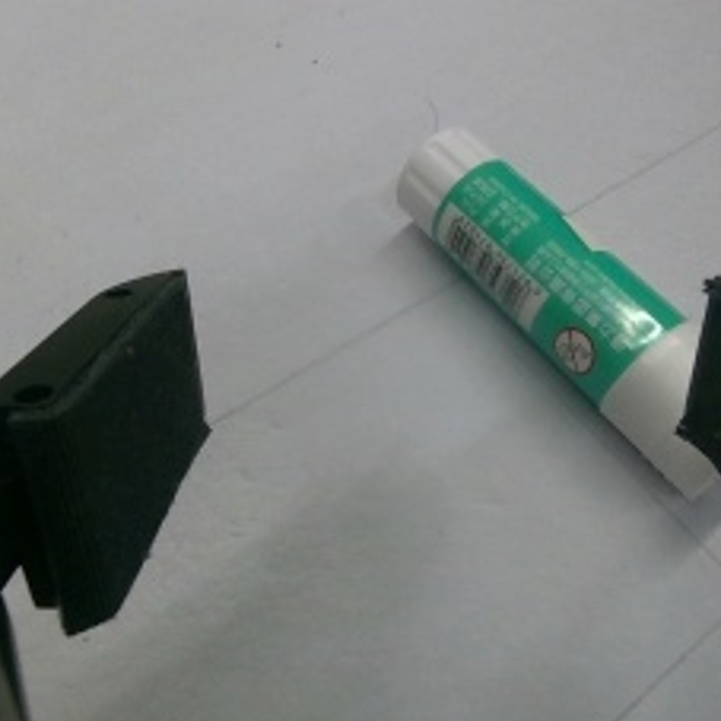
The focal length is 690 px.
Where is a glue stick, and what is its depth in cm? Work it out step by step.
Location: (595, 316)
Edges: (535, 345), (619, 262)
Size in pixels = √((619 − 535)² + (345 − 262)²) = 118 px
Physical size ≈ 2.4 cm
Depth = focal length × physical size / size in pixels = 690 × 2.4 / 118 = 14.0 cm
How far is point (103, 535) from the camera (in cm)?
7.7
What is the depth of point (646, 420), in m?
0.132
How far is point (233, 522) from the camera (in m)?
0.135
